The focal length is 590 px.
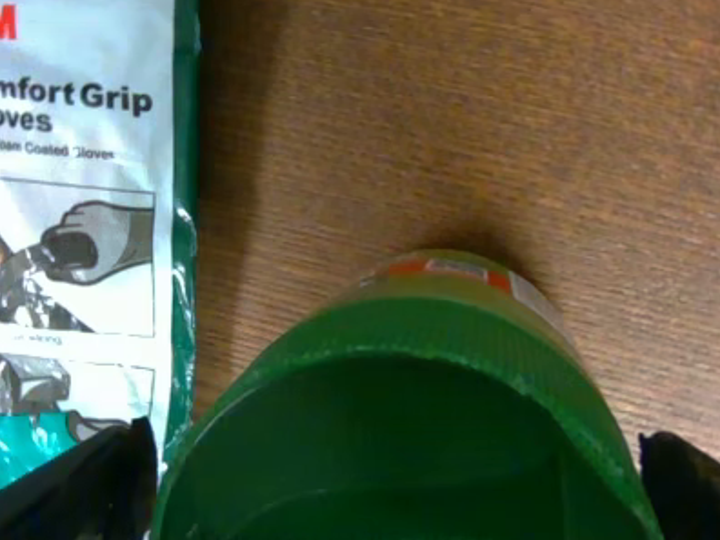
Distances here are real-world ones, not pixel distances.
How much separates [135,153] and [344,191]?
5.1 cm

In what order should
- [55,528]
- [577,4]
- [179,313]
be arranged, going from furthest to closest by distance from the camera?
[179,313], [577,4], [55,528]

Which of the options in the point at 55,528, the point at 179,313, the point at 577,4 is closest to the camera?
the point at 55,528

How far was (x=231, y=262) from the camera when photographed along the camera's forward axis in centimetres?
16.0

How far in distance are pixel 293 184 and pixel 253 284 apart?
1.14 inches

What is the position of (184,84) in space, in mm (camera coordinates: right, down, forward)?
(-41, -43, 138)

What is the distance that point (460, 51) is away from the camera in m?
0.140

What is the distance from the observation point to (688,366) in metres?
0.141

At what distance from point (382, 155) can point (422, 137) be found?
0.036ft

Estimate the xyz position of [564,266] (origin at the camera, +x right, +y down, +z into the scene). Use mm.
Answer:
(50, -1, 143)

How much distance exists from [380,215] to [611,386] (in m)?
0.072

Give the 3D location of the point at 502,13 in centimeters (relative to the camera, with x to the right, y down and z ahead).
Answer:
(3.4, -6.1, 13.6)

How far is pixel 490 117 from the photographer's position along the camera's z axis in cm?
14.1

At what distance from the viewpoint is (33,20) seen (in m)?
0.140

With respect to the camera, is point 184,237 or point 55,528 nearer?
point 55,528

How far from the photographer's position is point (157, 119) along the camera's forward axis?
140 mm

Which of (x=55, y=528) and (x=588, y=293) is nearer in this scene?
(x=55, y=528)

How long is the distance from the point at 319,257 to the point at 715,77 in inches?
4.09

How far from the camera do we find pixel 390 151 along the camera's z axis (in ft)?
0.482

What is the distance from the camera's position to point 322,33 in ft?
0.477

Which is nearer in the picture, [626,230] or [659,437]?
[659,437]

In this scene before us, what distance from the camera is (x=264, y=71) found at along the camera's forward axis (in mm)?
150

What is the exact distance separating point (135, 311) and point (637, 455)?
13.2cm
